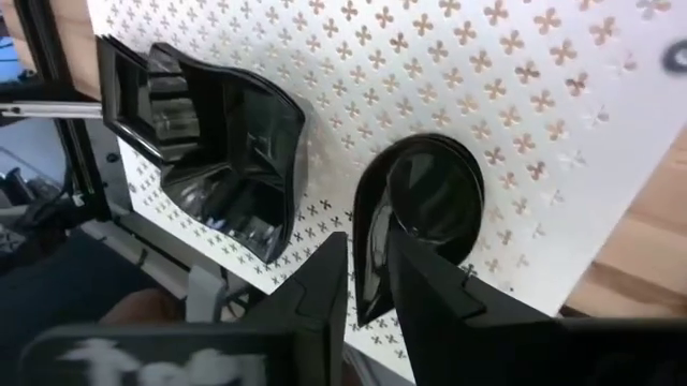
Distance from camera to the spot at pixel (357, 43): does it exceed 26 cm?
no
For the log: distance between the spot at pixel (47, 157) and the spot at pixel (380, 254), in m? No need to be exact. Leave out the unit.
3.59
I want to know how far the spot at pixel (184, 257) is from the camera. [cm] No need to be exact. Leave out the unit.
262
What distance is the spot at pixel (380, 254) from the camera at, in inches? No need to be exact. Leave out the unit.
6
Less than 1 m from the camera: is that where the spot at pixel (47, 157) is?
no
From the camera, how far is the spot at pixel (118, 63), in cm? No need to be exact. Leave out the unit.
21
